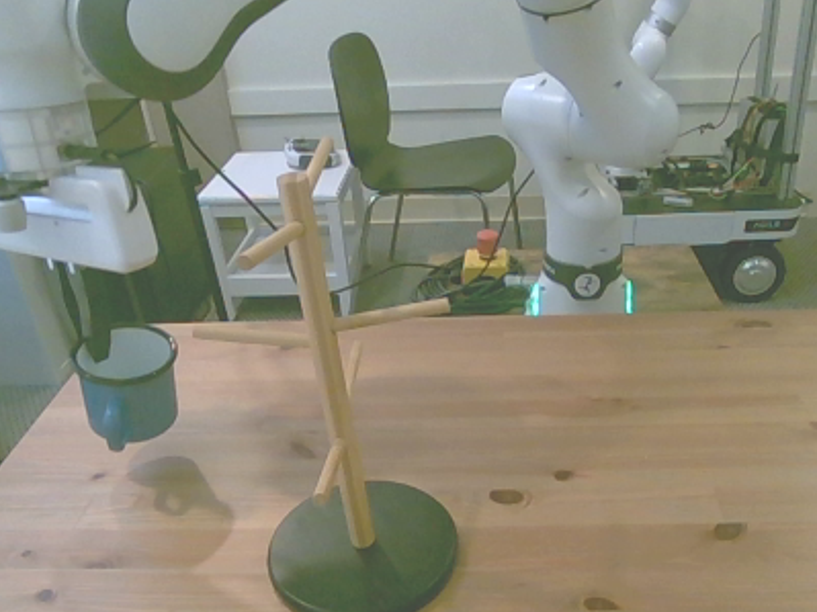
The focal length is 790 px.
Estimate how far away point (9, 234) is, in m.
0.69
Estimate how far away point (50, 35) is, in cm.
59.3
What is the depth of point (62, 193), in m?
0.63
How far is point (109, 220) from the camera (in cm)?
61.1
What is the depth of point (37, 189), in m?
0.64
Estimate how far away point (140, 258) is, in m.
0.64
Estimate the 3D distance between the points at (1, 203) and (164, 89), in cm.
20.9
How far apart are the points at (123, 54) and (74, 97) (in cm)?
10.4
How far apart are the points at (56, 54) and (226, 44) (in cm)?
13.3
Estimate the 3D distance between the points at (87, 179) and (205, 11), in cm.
15.6
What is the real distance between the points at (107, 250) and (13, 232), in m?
0.12
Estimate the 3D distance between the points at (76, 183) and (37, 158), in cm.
3.6
